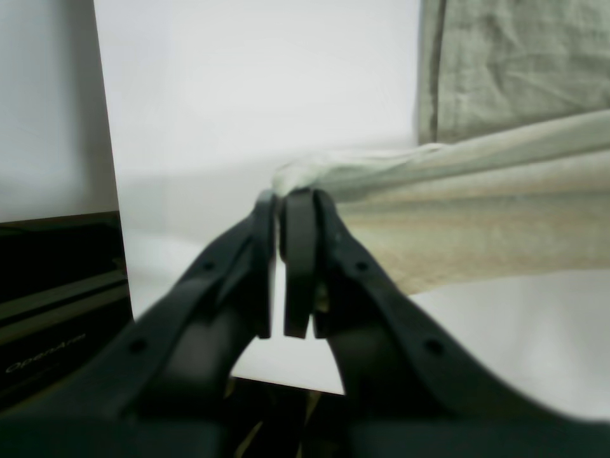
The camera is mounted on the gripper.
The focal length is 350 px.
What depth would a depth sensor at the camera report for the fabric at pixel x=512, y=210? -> 0.18 metres.
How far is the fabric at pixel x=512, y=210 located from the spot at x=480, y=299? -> 0.06 metres.
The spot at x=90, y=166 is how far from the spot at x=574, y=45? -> 0.52 metres.
